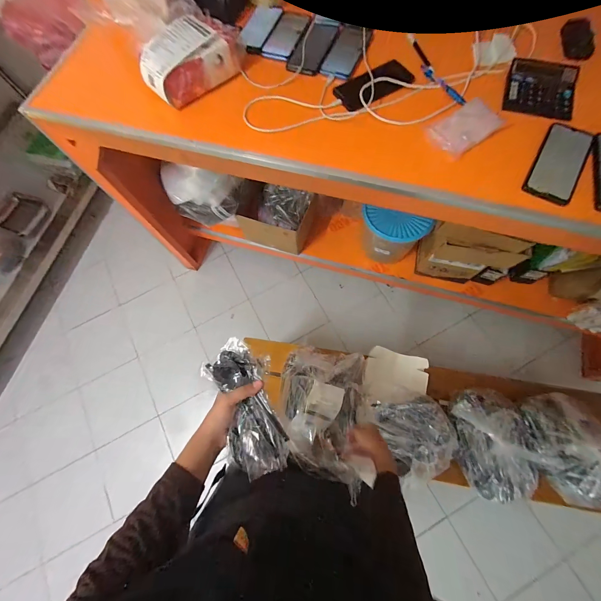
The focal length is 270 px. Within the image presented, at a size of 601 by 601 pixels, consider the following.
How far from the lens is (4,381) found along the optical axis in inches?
52.45

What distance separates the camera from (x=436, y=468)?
0.65 meters

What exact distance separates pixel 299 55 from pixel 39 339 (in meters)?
1.72

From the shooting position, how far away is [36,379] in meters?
1.37

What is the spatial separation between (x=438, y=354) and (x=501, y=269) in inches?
19.54

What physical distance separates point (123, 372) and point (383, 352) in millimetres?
1268

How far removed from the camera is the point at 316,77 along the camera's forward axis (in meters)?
0.62

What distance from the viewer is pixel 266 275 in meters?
1.46

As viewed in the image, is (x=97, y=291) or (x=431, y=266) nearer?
(x=431, y=266)

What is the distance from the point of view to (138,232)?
1450mm

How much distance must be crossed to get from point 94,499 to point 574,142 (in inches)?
77.81

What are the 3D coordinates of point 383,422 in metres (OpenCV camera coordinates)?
(0.209, 0.308, 0.689)

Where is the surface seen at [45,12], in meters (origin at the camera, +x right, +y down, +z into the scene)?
(-1.000, -1.128, 1.069)

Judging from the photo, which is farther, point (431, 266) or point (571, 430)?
point (431, 266)

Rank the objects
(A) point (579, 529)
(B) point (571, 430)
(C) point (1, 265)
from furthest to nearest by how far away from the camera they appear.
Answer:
(C) point (1, 265), (A) point (579, 529), (B) point (571, 430)

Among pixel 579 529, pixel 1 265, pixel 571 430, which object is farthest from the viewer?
pixel 1 265

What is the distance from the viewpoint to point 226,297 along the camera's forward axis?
1.46 m

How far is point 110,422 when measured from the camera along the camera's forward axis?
4.305 ft

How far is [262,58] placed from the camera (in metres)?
0.64

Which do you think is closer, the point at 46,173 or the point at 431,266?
the point at 431,266

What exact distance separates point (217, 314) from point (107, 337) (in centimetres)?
59.3

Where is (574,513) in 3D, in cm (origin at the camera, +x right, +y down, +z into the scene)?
(101.6, 78.9, 101.0)

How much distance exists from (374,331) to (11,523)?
1881 millimetres
